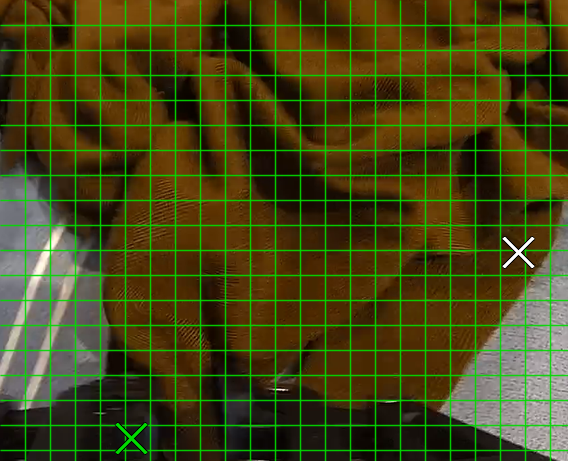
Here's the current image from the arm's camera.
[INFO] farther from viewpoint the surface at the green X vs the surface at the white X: The surface at the white X.
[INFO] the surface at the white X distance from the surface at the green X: 6 in.
